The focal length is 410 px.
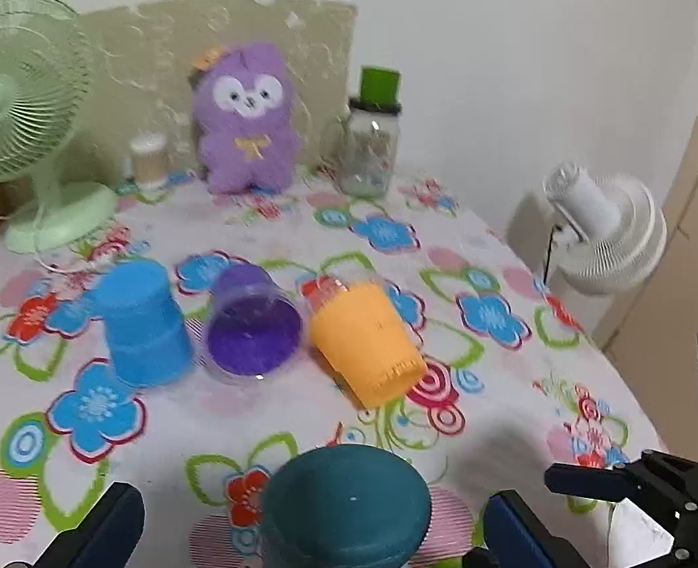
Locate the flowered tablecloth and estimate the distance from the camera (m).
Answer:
(201, 438), 0.251 m

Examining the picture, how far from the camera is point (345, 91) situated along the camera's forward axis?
2.028 ft

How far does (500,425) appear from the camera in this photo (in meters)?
0.296

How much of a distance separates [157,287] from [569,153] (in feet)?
3.068

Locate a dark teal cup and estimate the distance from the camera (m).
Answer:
(341,523), 0.120 m

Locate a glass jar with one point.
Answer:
(371, 145)

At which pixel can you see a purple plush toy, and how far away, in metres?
(247, 115), 0.500 metres

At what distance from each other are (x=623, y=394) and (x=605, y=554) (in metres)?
0.189

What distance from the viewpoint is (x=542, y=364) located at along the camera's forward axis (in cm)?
36.2

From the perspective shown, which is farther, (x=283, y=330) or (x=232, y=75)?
(x=232, y=75)

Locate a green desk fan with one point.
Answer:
[1, 104]

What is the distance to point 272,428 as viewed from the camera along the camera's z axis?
26.6 centimetres

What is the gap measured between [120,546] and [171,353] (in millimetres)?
204

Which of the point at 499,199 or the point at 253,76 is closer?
the point at 253,76

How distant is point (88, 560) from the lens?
6.1 cm

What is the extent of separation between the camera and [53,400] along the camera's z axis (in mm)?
249

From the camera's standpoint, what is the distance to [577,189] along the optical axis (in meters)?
0.679

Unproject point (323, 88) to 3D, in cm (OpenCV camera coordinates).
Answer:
(-3.4, -31.5, 60.4)

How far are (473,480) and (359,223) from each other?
34.7cm

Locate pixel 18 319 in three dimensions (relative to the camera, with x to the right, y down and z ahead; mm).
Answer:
(-327, 17, 312)

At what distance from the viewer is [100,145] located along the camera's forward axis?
519mm

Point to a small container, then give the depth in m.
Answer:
[147,157], 0.521 m

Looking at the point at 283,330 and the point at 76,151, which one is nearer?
the point at 283,330
